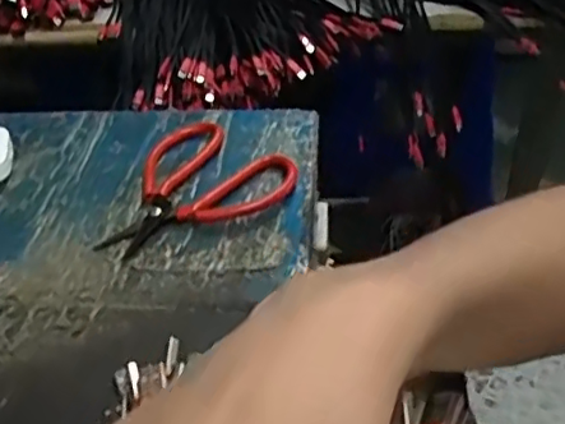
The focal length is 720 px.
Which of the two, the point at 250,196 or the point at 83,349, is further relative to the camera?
the point at 250,196

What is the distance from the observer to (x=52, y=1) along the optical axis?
2.429 feet

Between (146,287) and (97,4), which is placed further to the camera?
(97,4)

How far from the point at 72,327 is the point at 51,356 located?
0.020 meters

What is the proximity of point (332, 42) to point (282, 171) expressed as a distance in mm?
273

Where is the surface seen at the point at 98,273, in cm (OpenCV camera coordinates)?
(-10.2, 3.4, 39.9)

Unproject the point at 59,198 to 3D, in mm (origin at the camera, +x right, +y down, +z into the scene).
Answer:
(-142, -9, 455)

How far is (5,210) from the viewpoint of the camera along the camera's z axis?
44.7 centimetres

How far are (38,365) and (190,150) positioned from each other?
0.187m

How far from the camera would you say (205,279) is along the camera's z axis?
1.289ft

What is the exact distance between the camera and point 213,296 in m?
0.385

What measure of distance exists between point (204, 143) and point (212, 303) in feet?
0.469

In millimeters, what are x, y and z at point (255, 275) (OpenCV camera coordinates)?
(-15, 35, 396)

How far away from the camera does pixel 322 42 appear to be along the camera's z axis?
0.692m

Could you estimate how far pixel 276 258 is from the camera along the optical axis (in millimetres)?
404

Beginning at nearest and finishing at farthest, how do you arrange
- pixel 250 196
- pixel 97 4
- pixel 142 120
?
pixel 250 196, pixel 142 120, pixel 97 4

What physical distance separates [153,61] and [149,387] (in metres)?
0.459

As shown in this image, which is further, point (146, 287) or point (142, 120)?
point (142, 120)

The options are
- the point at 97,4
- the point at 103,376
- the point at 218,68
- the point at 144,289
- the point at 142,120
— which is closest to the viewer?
the point at 103,376

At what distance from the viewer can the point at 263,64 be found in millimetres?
661

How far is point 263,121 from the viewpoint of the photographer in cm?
50.8

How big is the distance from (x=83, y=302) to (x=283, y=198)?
131mm

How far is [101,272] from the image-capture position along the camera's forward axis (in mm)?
400
